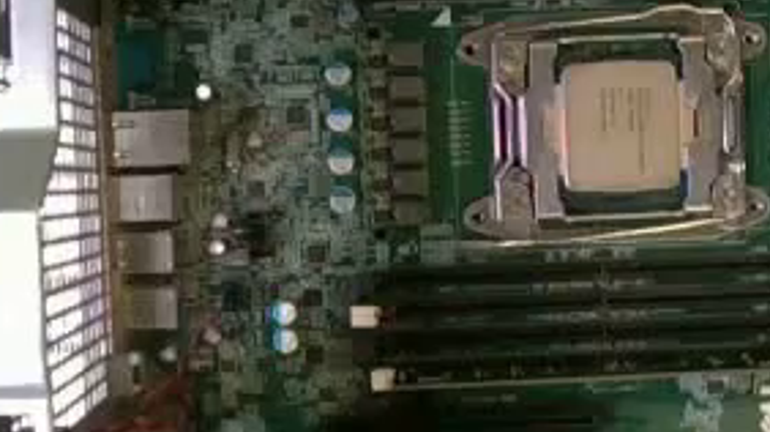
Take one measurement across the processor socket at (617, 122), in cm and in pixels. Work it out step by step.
Real size ~ 8.3 cm
Edge pixels: (492, 127), (743, 119)
Apparent size = sqrt((743 - 492)**2 + (127 - 119)**2) = 251 px
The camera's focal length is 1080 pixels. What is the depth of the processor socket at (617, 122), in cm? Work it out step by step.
Distance = focal length * real size / apparent size = 1080 * 8.3 / 251 = 35.7 cm
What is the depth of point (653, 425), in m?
0.359
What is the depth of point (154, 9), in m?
0.356
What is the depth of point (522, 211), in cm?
35.2
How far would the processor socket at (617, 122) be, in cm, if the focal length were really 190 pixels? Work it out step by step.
Distance = focal length * real size / apparent size = 190 * 8.3 / 251 = 6.3 cm
